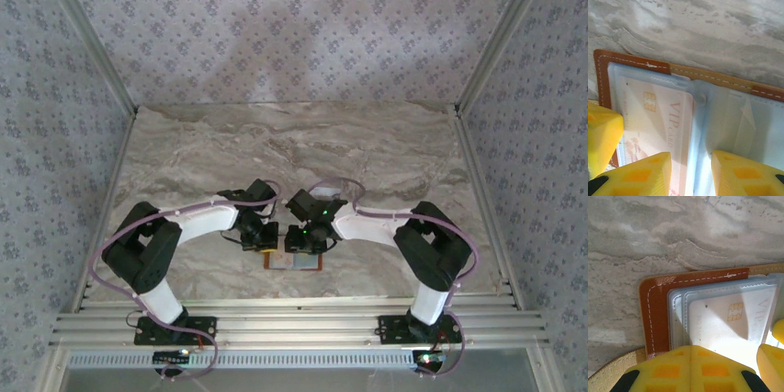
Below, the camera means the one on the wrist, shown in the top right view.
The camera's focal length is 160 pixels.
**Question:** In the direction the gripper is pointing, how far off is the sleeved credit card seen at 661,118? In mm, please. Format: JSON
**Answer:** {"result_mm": 14}

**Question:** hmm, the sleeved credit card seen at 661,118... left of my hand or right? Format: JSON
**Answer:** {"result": "left"}

